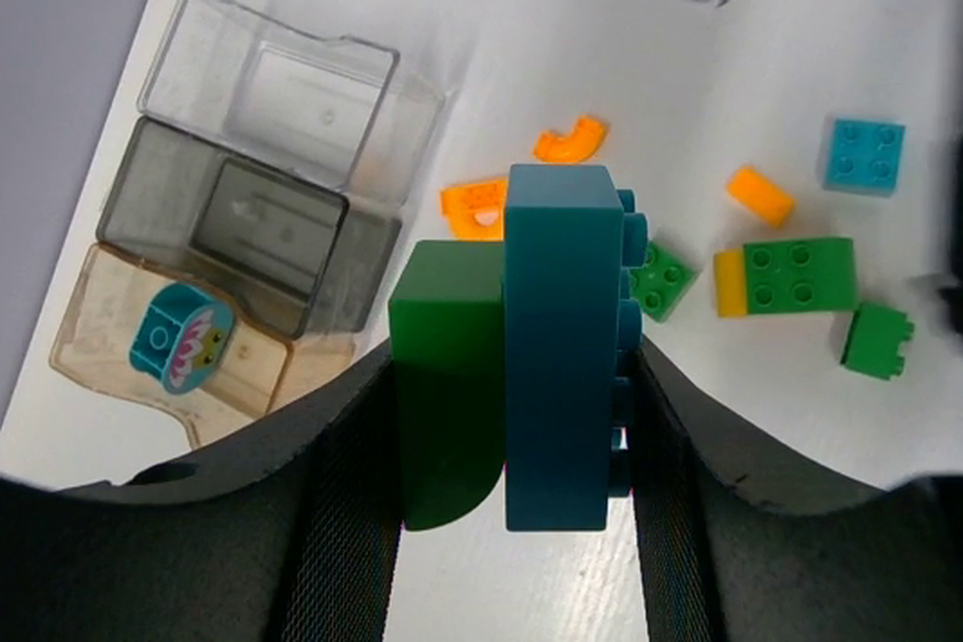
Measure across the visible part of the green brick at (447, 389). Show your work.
Real size ~ 5.4 cm
Opposite edges: (447, 242), (447, 523)
Apparent size = 523 - 242 = 281 px
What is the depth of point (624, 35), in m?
0.39
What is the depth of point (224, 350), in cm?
45.3
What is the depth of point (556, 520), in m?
0.13
